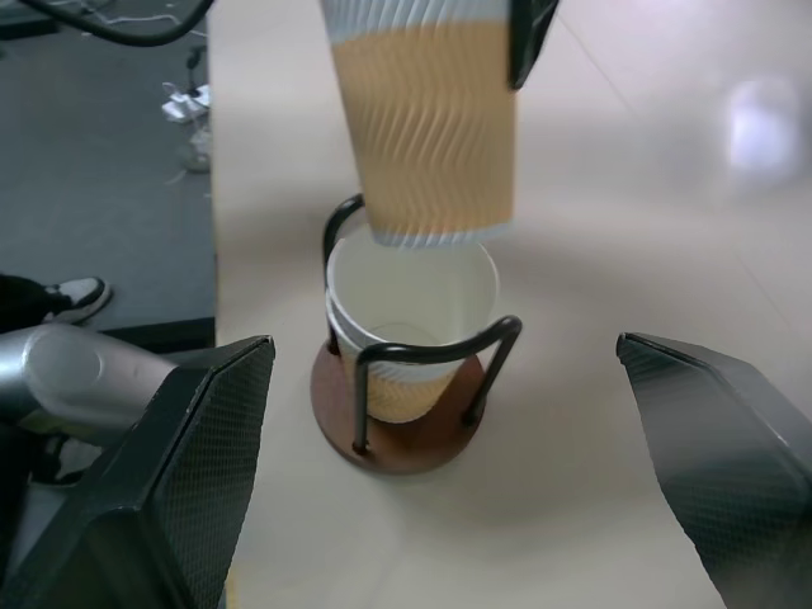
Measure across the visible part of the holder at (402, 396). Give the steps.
True size ≈ 9.7 cm
Edge pixels: (312, 400), (487, 393)
Size in the image = √((487 - 312)² + (400 - 393)²) = 175 px
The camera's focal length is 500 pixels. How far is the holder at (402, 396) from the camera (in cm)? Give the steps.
Distance = focal length · true size / size in the image = 500 · 9.7 / 175 = 27.7 cm
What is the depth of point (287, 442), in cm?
27.0
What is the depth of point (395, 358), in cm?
17.6
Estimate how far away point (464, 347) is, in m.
0.18
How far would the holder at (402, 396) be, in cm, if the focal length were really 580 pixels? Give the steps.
Distance = focal length · true size / size in the image = 580 · 9.7 / 175 = 32.1 cm
